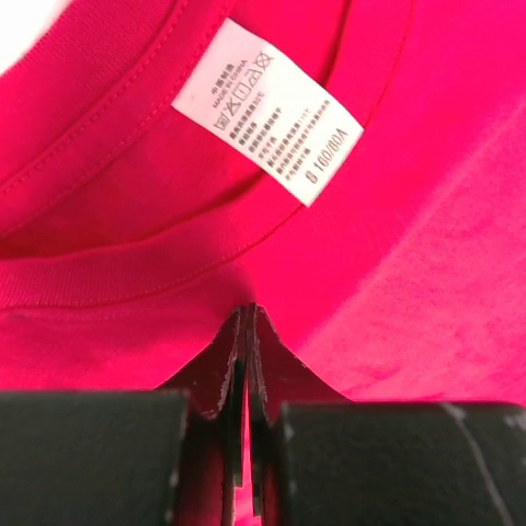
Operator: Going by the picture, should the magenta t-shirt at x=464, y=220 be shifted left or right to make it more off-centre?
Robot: Right.
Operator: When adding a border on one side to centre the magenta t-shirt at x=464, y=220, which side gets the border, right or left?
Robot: Right.
